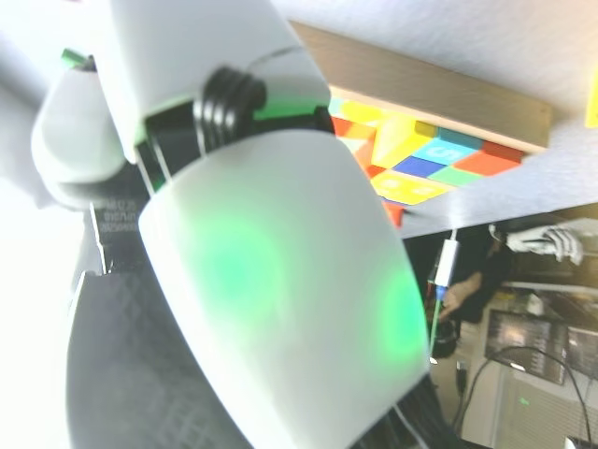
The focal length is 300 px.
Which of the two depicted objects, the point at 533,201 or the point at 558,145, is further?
the point at 533,201

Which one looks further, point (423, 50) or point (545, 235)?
point (545, 235)

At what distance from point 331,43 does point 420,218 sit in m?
0.406

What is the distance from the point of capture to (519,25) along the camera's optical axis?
0.126 m

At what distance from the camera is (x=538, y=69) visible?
14.7cm

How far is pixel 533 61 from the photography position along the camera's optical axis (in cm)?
14.2

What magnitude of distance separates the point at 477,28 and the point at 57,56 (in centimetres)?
29.2

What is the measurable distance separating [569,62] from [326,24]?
4.86 inches

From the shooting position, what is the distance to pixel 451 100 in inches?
6.33

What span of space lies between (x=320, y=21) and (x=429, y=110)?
74mm

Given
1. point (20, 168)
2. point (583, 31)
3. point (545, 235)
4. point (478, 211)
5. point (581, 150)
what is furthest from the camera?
point (545, 235)

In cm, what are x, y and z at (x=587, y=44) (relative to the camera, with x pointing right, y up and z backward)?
(13.2, 9.1, -12.6)

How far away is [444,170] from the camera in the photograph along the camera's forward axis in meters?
0.212

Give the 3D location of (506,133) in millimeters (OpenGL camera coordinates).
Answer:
(118, 62, -165)

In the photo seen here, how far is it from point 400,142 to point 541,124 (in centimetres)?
8.3

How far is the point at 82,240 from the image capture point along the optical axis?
1.291 ft

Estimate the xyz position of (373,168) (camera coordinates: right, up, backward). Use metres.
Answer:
(0.058, 0.058, -0.239)

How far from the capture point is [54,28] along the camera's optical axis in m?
0.188

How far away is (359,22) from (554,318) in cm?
221.6

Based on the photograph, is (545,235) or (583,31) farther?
(545,235)

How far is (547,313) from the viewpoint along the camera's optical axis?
1.738m

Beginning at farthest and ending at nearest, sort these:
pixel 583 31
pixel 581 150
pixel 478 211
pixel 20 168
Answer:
pixel 478 211 > pixel 20 168 > pixel 581 150 > pixel 583 31

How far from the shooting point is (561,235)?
0.850m
